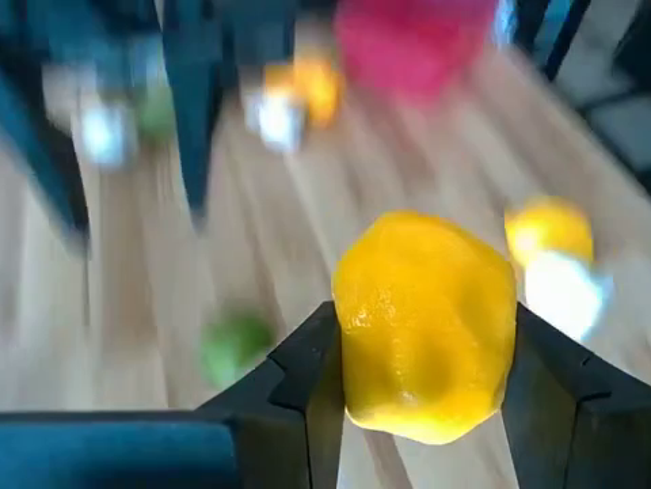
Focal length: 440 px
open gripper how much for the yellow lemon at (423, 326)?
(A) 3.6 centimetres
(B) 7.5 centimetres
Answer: A
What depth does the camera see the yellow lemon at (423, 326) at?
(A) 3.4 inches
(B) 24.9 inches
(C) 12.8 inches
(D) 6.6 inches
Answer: A
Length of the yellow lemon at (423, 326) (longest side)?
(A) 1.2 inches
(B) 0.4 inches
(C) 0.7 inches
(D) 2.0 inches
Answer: D
